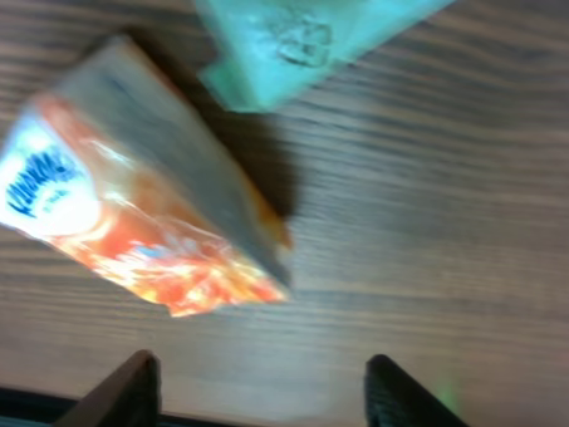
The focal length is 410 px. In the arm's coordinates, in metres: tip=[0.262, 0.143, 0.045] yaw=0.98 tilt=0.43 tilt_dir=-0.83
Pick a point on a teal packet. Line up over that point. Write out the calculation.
Teal packet: at (289, 39)
Spot straight below the gripper: (286, 254)
Gap right in the picture ≈ -0.001 m
Gap up in the picture ≈ 0.064 m
Picture right, in the arm's axes = (cos(yaw), sin(yaw)) = (cos(0.98), sin(0.98)) = (0.557, 0.830)
Picture up, in the arm's axes = (-sin(yaw), cos(yaw)) = (-0.830, 0.557)
Move = gap right × picture right + gap up × picture up = -0.001 × (0.557, 0.830) + 0.064 × (-0.830, 0.557) = (-0.054, 0.035) m
Goal = tip + move = (0.262, 0.143) + (-0.054, 0.035) = (0.208, 0.178) m
Distance to move = √((-0.054)² + 0.035²) = 0.064 m
Lined up already (within 0.02 m)? 0.064 ≥ 0.02, so no
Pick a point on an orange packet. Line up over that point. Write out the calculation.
Orange packet: at (113, 180)
Spot straight below the gripper: (286, 254)
Gap right in the picture ≈ -0.038 m
Gap up in the picture ≈ 0.035 m
Picture right, in the arm's axes = (cos(yaw), sin(yaw)) = (cos(0.98), sin(0.98)) = (0.557, 0.830)
Picture up, in the arm's axes = (-sin(yaw), cos(yaw)) = (-0.830, 0.557)
Move = gap right × picture right + gap up × picture up = -0.038 × (0.557, 0.830) + 0.035 × (-0.830, 0.557) = (-0.050, -0.012) m
Goal = tip + move = (0.262, 0.143) + (-0.050, -0.012) = (0.212, 0.131) m
Distance to move = √((-0.050)² + (-0.012)²) = 0.051 m
Lined up already (within 0.02 m)? 0.051 ≥ 0.02, so no
